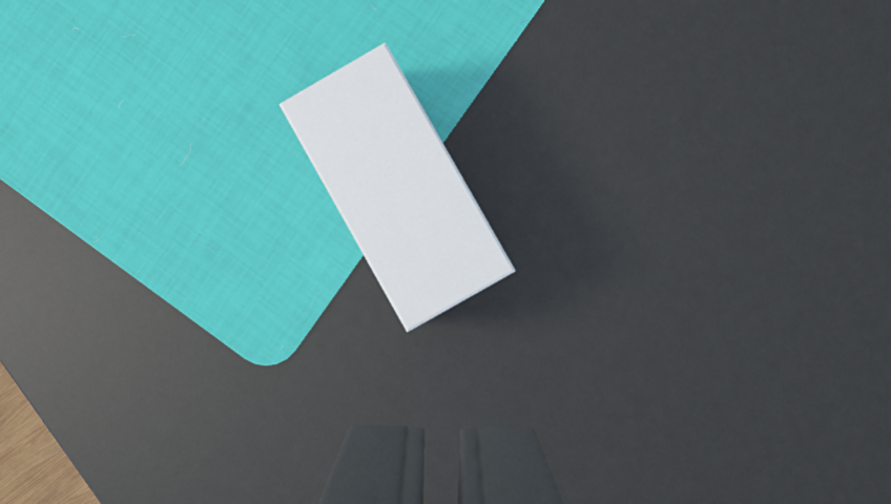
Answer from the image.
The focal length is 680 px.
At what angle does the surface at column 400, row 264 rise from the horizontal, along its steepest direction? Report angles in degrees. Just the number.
0
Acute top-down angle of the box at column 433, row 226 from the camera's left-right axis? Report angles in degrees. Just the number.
60
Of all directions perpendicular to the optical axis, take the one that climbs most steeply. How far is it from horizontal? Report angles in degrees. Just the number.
3
